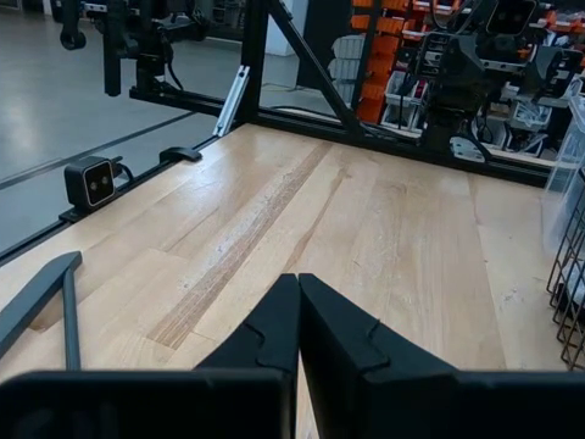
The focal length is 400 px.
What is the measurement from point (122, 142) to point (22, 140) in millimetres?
672

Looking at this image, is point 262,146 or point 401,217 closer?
point 401,217

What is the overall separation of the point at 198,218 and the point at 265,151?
254 mm

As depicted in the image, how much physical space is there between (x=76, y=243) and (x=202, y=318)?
0.16 metres

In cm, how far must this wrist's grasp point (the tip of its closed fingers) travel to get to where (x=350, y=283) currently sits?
28.3

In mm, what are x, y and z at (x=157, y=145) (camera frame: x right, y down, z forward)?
(-1001, -546, 2821)

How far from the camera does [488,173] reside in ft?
2.31

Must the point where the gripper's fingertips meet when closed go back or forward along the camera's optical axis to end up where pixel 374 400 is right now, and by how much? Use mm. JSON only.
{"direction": "back", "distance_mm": 56}

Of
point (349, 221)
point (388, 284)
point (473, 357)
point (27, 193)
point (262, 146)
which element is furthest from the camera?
point (27, 193)

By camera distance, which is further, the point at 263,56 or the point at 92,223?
the point at 263,56

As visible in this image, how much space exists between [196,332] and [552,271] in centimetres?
37.0

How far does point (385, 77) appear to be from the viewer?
2570 millimetres

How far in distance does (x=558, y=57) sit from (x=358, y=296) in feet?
1.30

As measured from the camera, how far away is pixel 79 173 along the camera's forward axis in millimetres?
392

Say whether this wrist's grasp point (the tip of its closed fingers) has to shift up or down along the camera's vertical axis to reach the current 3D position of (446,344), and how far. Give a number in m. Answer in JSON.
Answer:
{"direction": "down", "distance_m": 0.084}

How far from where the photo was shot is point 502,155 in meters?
0.77

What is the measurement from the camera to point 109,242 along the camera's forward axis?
15.01 inches

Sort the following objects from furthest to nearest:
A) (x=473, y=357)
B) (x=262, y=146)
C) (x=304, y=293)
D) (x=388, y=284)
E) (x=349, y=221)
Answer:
(x=262, y=146)
(x=349, y=221)
(x=388, y=284)
(x=473, y=357)
(x=304, y=293)

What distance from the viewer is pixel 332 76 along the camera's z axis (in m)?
2.77

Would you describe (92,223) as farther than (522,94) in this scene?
No

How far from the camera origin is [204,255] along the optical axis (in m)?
0.39

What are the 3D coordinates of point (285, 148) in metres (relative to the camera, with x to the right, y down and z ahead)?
(-0.014, -0.126, 0.694)

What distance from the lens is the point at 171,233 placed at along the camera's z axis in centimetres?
41.1

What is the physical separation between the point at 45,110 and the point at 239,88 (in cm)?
322.4

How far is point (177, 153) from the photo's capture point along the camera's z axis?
0.58 meters

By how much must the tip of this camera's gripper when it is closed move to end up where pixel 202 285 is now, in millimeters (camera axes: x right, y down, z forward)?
(-82, 41, 237)

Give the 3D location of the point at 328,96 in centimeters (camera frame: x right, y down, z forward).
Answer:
(6.4, -22.4, 72.6)
